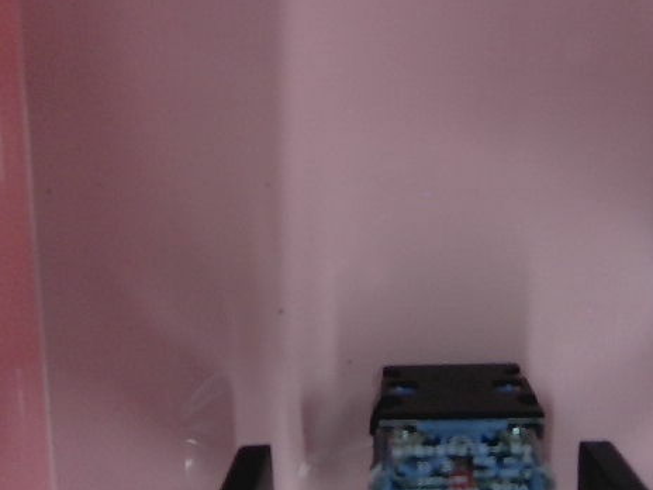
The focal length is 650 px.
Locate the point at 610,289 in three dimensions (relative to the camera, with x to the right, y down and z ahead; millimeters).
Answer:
(65, 10, 147)

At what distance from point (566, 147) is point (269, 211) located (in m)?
0.07

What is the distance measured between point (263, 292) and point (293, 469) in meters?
0.05

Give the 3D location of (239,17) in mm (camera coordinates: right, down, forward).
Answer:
(-19, -49, 143)

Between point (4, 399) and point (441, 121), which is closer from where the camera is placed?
point (441, 121)

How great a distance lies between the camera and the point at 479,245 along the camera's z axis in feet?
0.48

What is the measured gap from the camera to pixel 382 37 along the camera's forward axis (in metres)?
0.14

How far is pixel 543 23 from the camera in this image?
13.6cm

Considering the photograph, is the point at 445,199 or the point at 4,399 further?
the point at 4,399

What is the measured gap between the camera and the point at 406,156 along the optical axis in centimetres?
14.5

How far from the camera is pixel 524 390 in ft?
0.45

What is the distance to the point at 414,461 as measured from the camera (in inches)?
5.09

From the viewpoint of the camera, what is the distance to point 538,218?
145mm

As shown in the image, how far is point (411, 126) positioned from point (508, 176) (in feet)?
0.08

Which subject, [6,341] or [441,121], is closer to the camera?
[441,121]

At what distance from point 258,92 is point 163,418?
0.08 m

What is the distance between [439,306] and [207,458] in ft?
0.23

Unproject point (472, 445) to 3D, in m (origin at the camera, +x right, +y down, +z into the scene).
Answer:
(0.029, 0.039, 0.127)

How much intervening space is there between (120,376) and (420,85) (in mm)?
99

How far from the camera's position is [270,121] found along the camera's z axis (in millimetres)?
147

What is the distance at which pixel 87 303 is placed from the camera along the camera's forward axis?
160 millimetres
